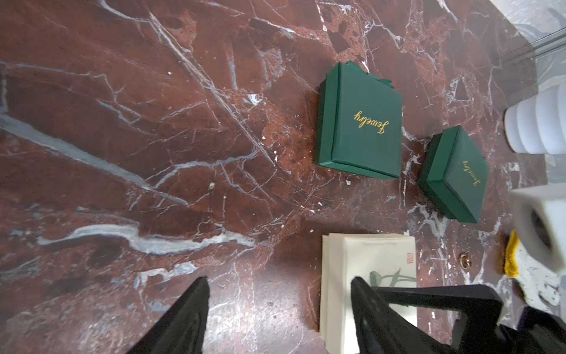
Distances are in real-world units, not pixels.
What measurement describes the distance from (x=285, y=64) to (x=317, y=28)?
0.063m

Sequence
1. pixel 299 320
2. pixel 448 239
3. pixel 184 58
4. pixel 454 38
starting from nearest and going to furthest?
1. pixel 184 58
2. pixel 299 320
3. pixel 448 239
4. pixel 454 38

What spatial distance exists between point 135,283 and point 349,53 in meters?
0.283

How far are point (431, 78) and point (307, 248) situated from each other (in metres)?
0.309

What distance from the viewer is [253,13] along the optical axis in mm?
182

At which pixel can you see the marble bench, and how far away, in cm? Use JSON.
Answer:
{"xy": [152, 122], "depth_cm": 14.1}

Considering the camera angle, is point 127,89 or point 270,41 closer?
point 127,89

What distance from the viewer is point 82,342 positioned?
0.116 meters

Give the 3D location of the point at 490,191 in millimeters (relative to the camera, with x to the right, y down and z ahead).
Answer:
(368, 24, 349)

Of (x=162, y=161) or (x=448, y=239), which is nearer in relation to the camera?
(x=162, y=161)

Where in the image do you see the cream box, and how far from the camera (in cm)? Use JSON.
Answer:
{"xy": [368, 254], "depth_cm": 16.7}

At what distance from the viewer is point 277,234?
0.173 m

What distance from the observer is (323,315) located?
0.176 metres

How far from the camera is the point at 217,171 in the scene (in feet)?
0.514

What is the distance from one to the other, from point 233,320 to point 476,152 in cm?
34.1

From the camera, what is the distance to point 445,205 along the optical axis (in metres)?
0.257

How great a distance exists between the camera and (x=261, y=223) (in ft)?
0.550

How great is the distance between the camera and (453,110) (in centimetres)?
32.1

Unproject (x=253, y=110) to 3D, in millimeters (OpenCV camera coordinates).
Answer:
(-25, -54, 174)
